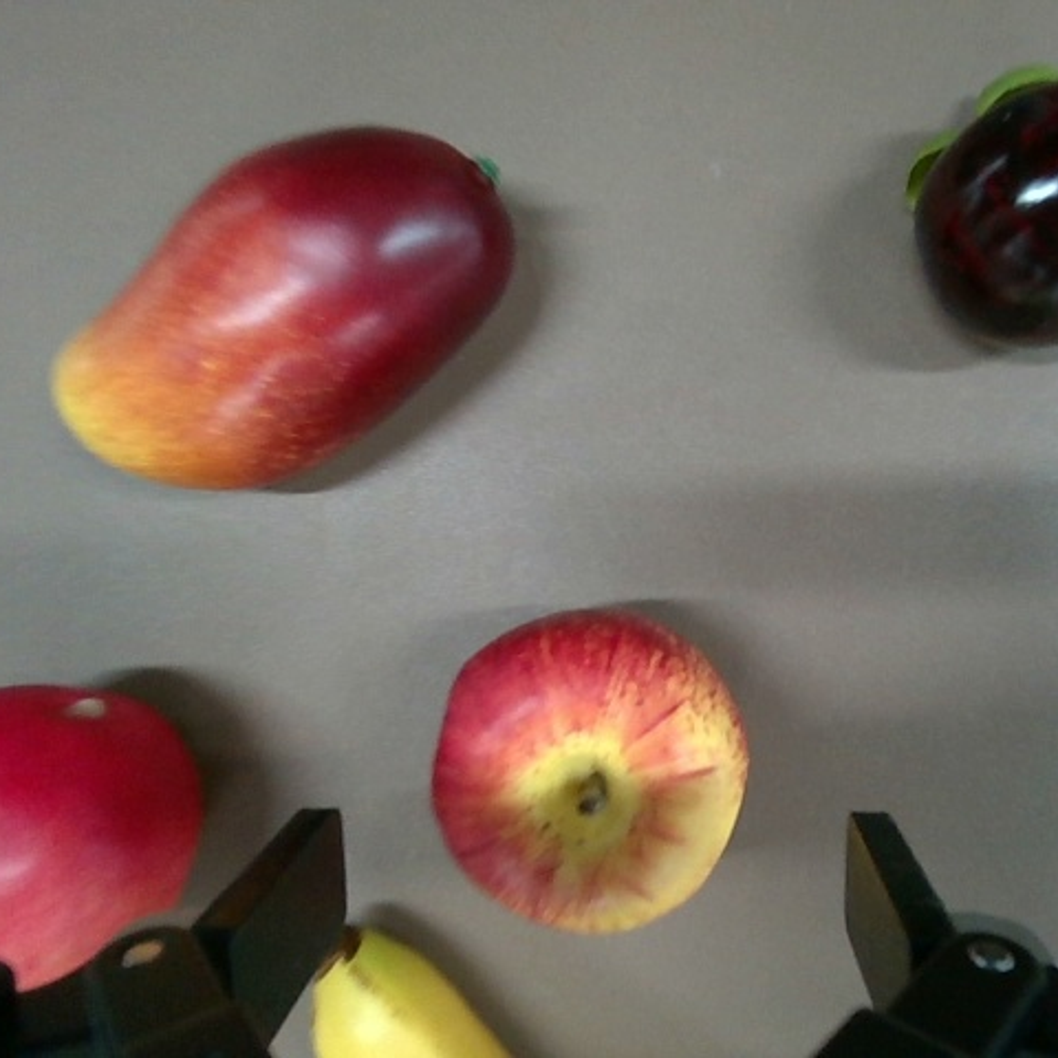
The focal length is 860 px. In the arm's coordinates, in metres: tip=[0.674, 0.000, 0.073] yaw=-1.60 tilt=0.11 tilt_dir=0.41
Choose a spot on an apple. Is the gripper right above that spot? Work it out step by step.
Apple: at (591, 765)
Spot straight below the gripper: (604, 830)
Offset right in the picture ≈ -0.002 m
Offset up in the picture ≈ 0.014 m
Picture right, in the arm's axes = (cos(yaw), sin(yaw)) = (cos(-1.60), sin(-1.60)) = (-0.029, -1.000)
Picture up, in the arm's axes = (-sin(yaw), cos(yaw)) = (1.000, -0.029)
Move = offset right * picture right + offset up * picture up = -0.002 * (-0.029, -1.000) + 0.014 * (1.000, -0.029) = (0.014, 0.002) m
Target = tip + move = (0.674, 0.000) + (0.014, 0.002) = (0.688, 0.002) m
Length of the move = sqrt(0.014^2 + 0.002^2) = 0.014 m
Lined up (within 0.02 m)? 0.014 < 0.02, so yes
